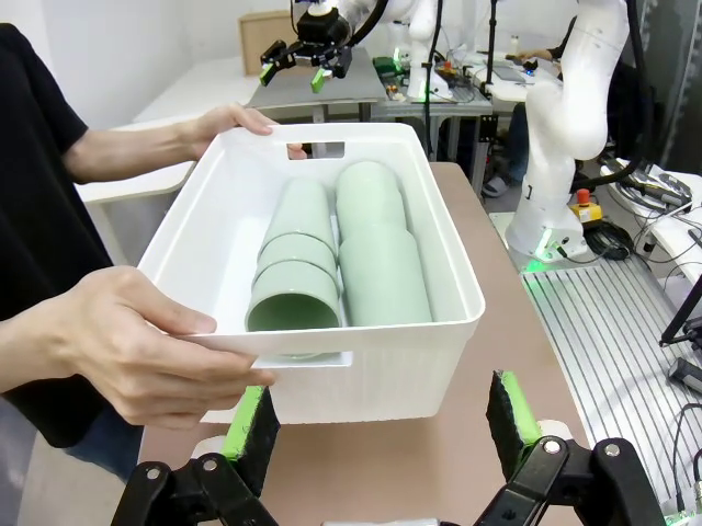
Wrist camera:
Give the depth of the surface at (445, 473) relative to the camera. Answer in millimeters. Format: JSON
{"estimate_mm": 425}
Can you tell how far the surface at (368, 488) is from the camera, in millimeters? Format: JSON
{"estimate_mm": 417}
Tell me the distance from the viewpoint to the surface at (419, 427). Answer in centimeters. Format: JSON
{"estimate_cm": 47.3}
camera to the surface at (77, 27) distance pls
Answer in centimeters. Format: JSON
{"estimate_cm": 131.6}
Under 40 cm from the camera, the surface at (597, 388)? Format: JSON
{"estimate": false}
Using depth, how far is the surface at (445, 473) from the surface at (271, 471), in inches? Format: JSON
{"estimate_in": 8.3}
